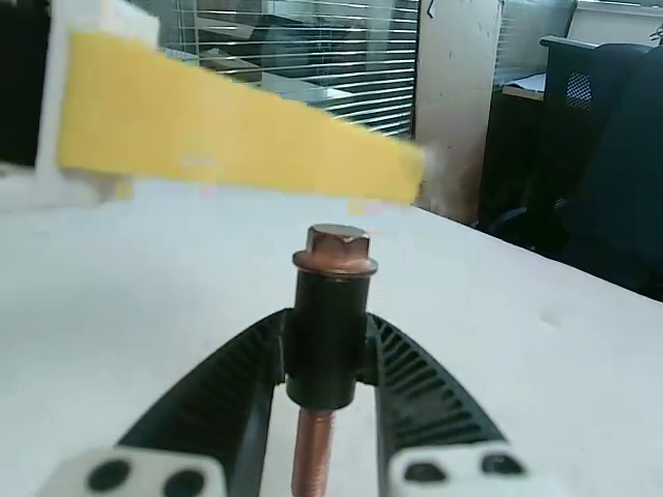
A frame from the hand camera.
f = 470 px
(1) Would you say the spot at pixel (576,199) is behind the spot at pixel (421,361), depth-wise, from the camera's view?
Solution: yep
(2) What is the direct line distance between the spot at pixel (249,20) and the spot at pixel (300,481)? Tell me briefly.
Solution: About 0.891m, straight-line.
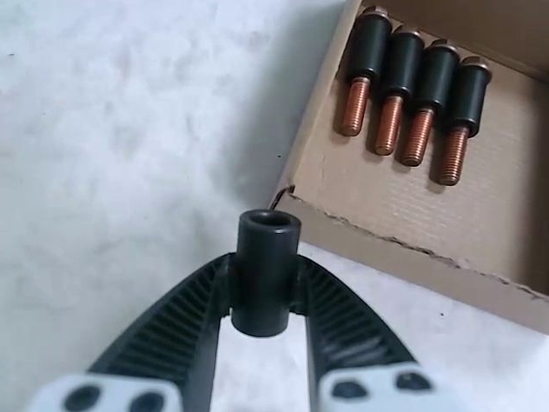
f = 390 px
(3) What is the direct line distance between the spot at pixel (249,88) and the spot at pixel (385,153)? Tell me briefly.
Solution: About 0.076m, straight-line.
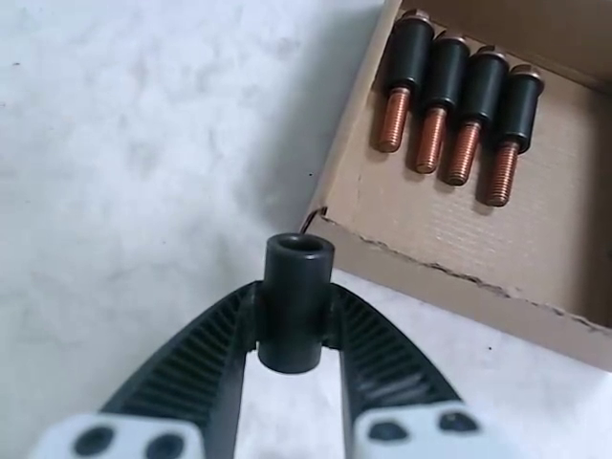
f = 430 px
(4) What is the direct line distance between the spot at pixel (462,173) and the spot at pixel (284,364)? Tell me briefly.
Solution: About 0.120m, straight-line.
